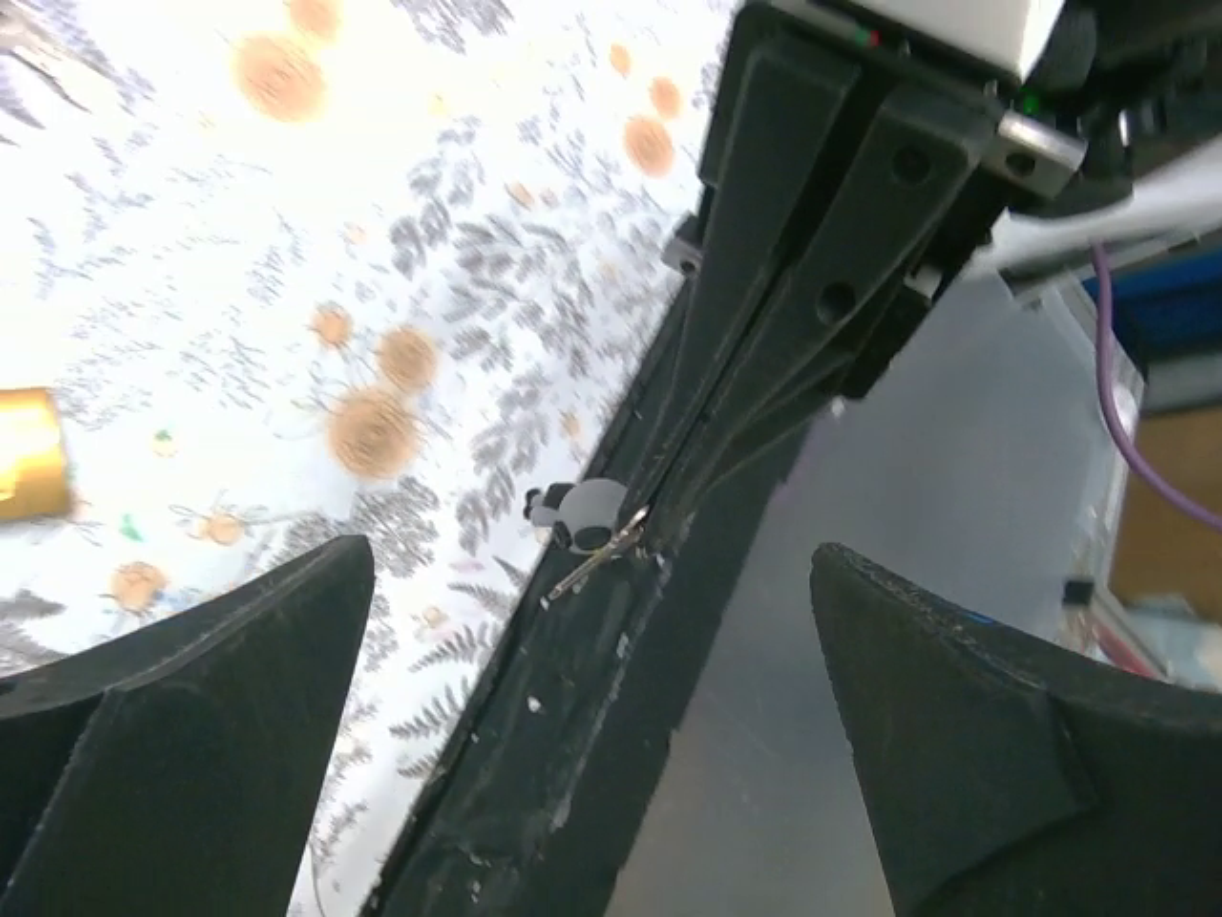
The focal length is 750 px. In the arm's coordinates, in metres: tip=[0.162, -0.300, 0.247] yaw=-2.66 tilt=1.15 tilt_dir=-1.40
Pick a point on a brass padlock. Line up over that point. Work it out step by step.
Brass padlock: pixel (35, 488)
Where the gripper would land: (303, 576)
Error right in the image: about -0.100 m
Error up in the image: about 0.029 m
Image right, in the arm's axes = (cos(yaw), sin(yaw)) = (cos(-2.66), sin(-2.66)) = (-0.886, -0.463)
Image up, in the arm's axes = (-sin(yaw), cos(yaw)) = (0.463, -0.886)
Move = error right * image right + error up * image up = -0.100 * (-0.886, -0.463) + 0.029 * (0.463, -0.886) = (0.102, 0.021) m
Goal = tip + move = (0.162, -0.300) + (0.102, 0.021) = (0.264, -0.279) m
Length of the move = sqrt(0.102^2 + 0.021^2) = 0.104 m
Already lined up (within 0.02 m)? 0.104 >= 0.02, so no
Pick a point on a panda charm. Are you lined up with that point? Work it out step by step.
Panda charm: pixel (579, 514)
Where the gripper would land: (303, 576)
Error right in the image: about 0.048 m
Error up in the image: about 0.018 m
Image right, in the arm's axes = (cos(yaw), sin(yaw)) = (cos(-2.66), sin(-2.66)) = (-0.886, -0.463)
Image up, in the arm's axes = (-sin(yaw), cos(yaw)) = (0.463, -0.886)
Move = error right * image right + error up * image up = 0.048 * (-0.886, -0.463) + 0.018 * (0.463, -0.886) = (-0.034, -0.038) m
Goal = tip + move = (0.162, -0.300) + (-0.034, -0.038) = (0.128, -0.338) m
Length of the move = sqrt((-0.034)^2 + (-0.038)^2) = 0.051 m
Lined up (within 0.02 m)? 0.051 >= 0.02, so no
